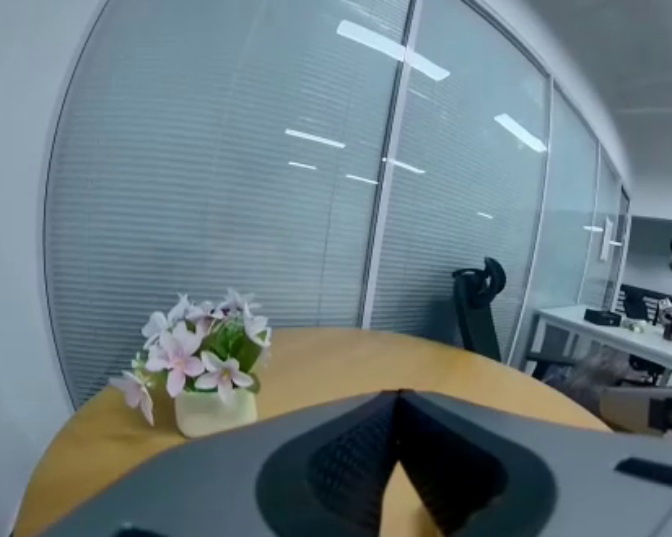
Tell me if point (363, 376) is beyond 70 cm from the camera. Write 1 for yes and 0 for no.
0
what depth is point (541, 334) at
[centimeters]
~126.7 cm
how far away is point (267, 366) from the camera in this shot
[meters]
~0.541 m
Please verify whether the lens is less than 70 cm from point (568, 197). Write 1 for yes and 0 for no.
0
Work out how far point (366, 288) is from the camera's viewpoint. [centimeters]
~87.9 cm
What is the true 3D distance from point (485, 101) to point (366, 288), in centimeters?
~103.7 cm
